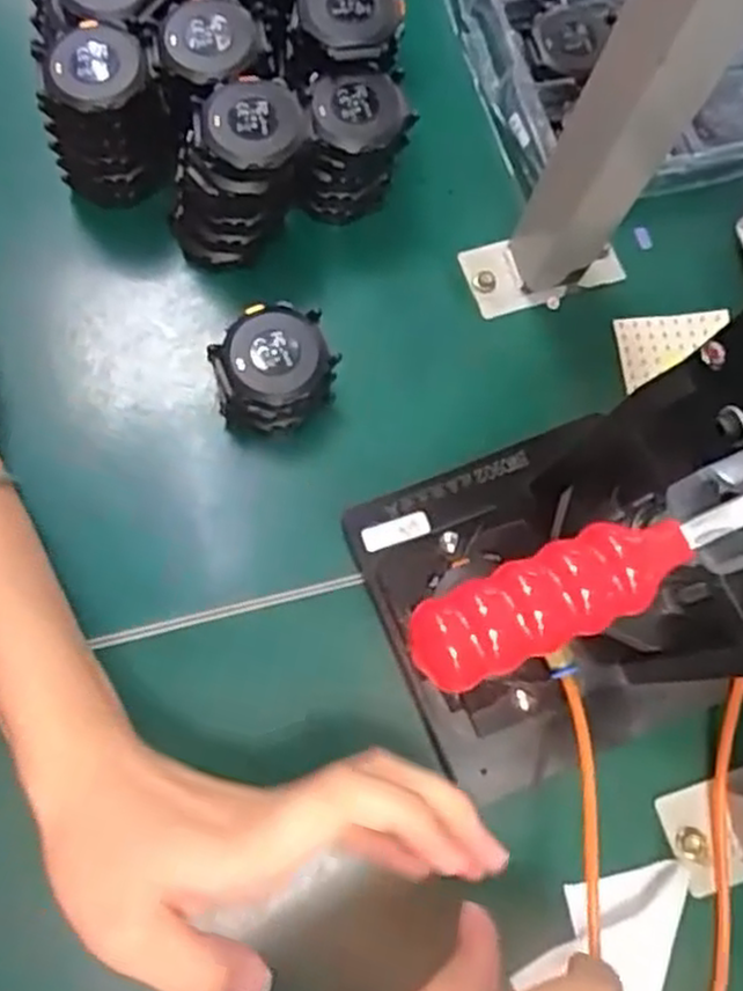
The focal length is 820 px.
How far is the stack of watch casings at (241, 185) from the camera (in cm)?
39.4
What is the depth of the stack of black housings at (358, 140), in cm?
40.6
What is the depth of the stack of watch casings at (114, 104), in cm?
40.1
